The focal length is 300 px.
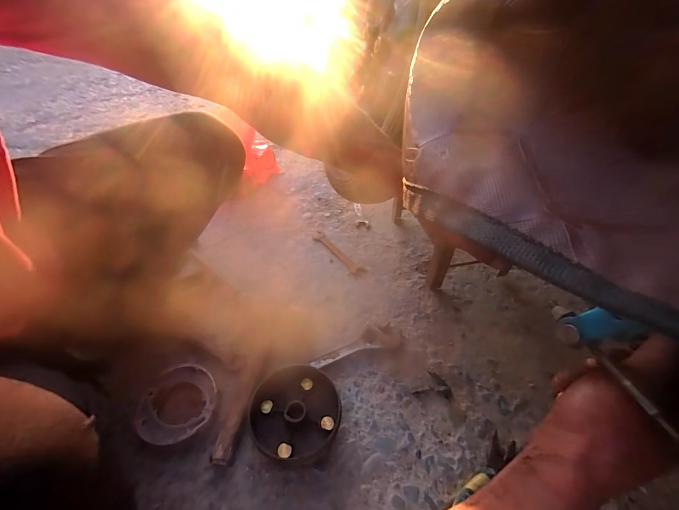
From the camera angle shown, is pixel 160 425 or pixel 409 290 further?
pixel 409 290

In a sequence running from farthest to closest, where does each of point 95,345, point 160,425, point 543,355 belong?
point 543,355 → point 95,345 → point 160,425

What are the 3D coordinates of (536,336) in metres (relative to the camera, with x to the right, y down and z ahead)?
(0.404, 0.167, 0.622)

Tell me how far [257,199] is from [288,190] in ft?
0.344

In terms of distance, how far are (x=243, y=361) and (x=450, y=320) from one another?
427 mm

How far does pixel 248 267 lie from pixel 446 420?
1.718 feet

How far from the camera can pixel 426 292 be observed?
70.2 centimetres

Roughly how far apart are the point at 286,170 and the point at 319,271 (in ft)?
1.698

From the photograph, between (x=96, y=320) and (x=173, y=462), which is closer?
(x=173, y=462)

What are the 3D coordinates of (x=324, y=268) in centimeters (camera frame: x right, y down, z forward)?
(-3.8, 3.2, 74.5)

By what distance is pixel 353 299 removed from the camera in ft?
2.231

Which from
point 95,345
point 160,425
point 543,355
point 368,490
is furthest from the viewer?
point 543,355

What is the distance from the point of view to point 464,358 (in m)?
0.581

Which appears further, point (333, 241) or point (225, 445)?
point (333, 241)

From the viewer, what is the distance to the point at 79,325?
529mm

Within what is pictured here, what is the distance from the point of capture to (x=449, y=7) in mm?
144

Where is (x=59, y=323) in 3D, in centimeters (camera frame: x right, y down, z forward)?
(-47.9, 11.6, 51.8)

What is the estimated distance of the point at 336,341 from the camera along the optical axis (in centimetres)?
59.1

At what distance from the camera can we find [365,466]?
0.448m

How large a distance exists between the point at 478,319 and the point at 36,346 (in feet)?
2.624

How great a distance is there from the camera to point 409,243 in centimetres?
82.1

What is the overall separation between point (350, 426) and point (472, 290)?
0.413 meters

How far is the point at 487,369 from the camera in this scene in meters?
0.564
